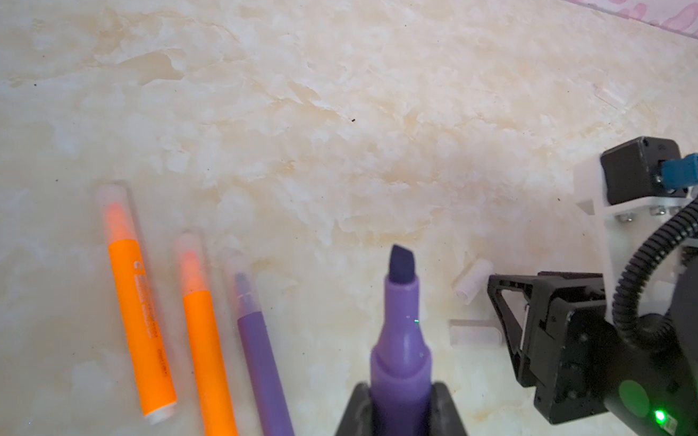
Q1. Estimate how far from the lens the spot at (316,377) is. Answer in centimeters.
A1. 24.0

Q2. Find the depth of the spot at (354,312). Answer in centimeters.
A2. 25.7

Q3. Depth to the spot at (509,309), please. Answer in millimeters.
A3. 255

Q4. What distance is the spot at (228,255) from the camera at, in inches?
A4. 10.1

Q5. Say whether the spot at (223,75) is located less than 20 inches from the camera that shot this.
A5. Yes.

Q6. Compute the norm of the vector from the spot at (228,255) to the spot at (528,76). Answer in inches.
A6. 14.5

